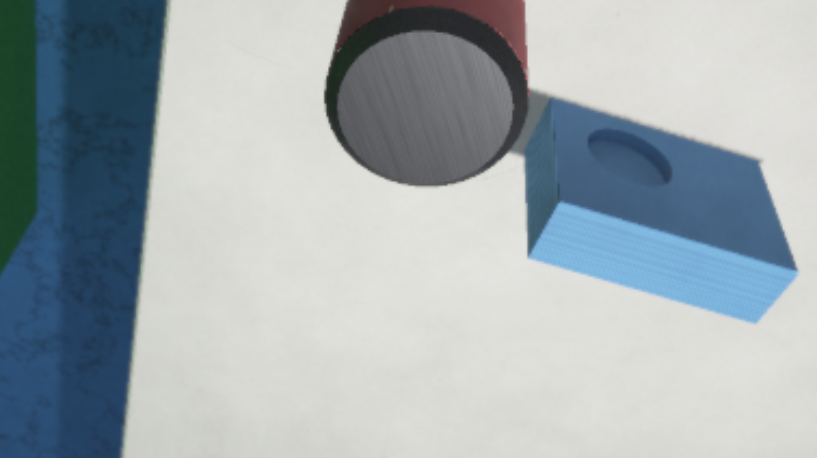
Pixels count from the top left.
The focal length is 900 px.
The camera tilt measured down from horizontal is 51°.
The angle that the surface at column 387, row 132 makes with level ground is 0°.
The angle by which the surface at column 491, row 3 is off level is 90°.
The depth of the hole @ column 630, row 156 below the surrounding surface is 0.6 centimeters.
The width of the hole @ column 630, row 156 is 3.6 centimeters.
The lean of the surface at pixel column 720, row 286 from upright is 90°.
